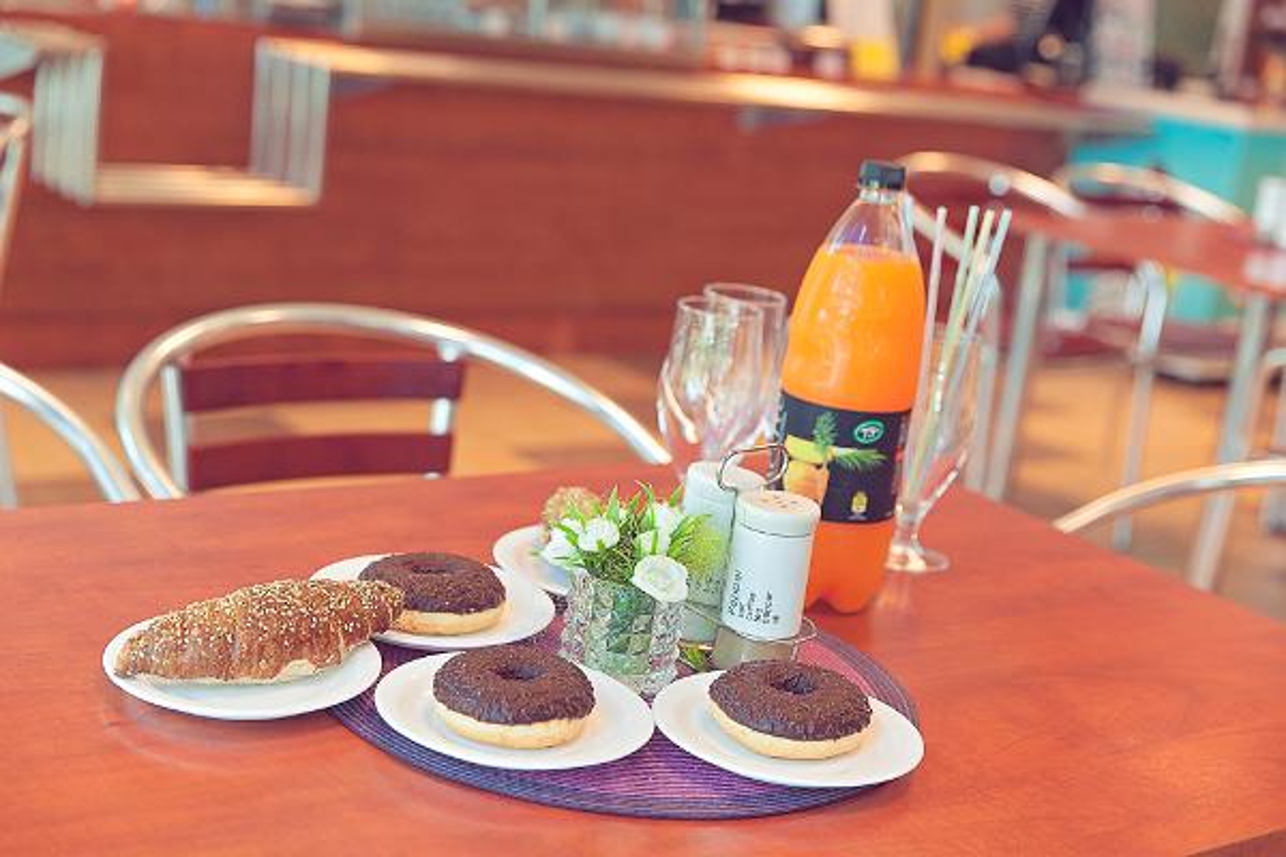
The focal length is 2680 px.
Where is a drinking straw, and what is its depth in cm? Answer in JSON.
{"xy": [959, 328], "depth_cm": 202.3}
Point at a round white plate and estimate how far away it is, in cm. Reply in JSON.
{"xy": [586, 750], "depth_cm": 159.9}
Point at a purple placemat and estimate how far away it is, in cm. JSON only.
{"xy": [639, 770], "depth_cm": 160.4}
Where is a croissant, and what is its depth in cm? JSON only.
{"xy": [262, 633], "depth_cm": 162.7}
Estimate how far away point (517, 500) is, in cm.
207.0
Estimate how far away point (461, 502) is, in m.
2.048
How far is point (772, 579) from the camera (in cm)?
173.5
